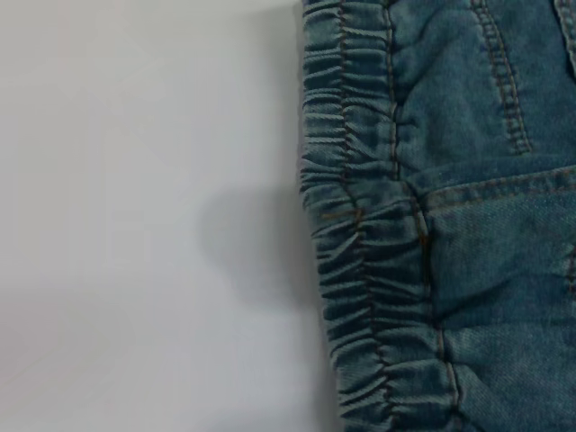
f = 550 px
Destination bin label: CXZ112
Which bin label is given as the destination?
The destination bin label is CXZ112.
how far away is the waist @ [360, 234] from the camera in this shot
22.3 centimetres
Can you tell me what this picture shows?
It shows a close-up of a blue denim garment with a gathered elastic edge, lying on a plain white surface.
Where along the depth axis is the surface at [526, 45], counting from the camera?
27.9 centimetres
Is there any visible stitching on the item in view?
Yes, there is.
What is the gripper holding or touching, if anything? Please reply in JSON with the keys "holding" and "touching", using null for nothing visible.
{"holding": null, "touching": null}
What distance is there between the waist @ [360, 234] and the surface at [424, 352]?
5.2 centimetres
